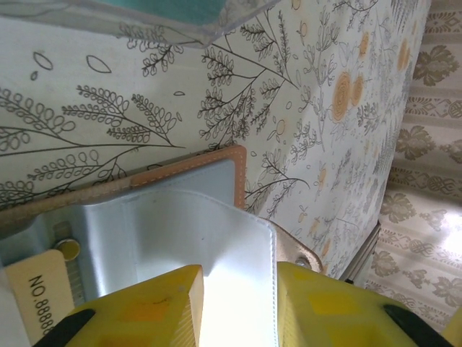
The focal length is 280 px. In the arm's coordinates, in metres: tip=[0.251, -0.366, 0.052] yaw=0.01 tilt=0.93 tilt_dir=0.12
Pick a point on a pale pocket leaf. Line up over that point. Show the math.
Pale pocket leaf: pixel (180, 223)
Where the gripper would land: (234, 274)
Gap right in the image: about -0.003 m
Gap up in the image: about 0.014 m
Image right, in the arm's axes = (cos(yaw), sin(yaw)) = (cos(0.01), sin(0.01)) = (1.000, 0.010)
Image up, in the arm's axes = (-sin(yaw), cos(yaw)) = (-0.010, 1.000)
Move = gap right * image right + gap up * image up = -0.003 * (1.000, 0.010) + 0.014 * (-0.010, 1.000) = (-0.003, 0.014) m
New position = tip + move = (0.251, -0.366) + (-0.003, 0.014) = (0.248, -0.352) m
Length of the move = sqrt((-0.003)^2 + 0.014^2) = 0.014 m
Lined up before moving (within 0.02 m)? 0.014 < 0.02, so yes
